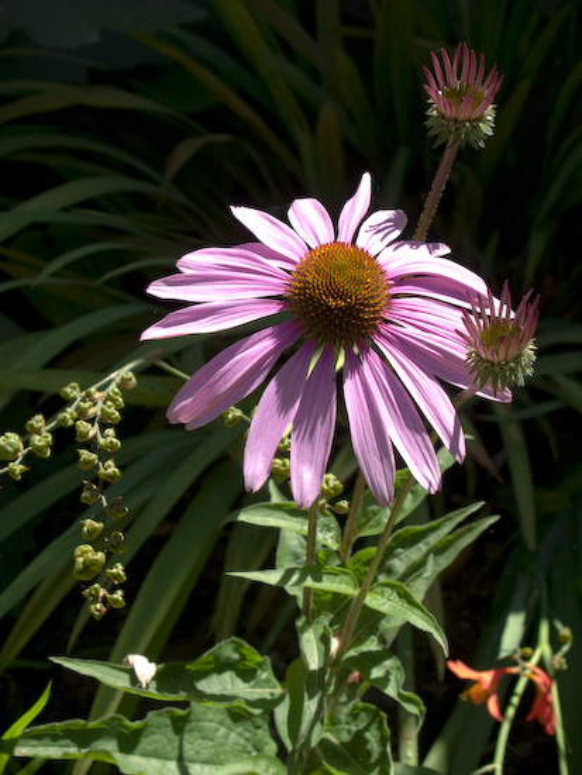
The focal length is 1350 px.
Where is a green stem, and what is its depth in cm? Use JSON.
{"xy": [371, 572], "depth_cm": 39.2}
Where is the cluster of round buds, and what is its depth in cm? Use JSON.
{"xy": [90, 493], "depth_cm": 36.5}
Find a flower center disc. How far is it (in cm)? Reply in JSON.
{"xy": [338, 293], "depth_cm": 38.9}
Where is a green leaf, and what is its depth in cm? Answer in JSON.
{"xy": [196, 678], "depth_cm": 42.2}
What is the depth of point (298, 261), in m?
0.41
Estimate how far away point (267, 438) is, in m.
0.36
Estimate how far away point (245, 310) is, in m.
0.39
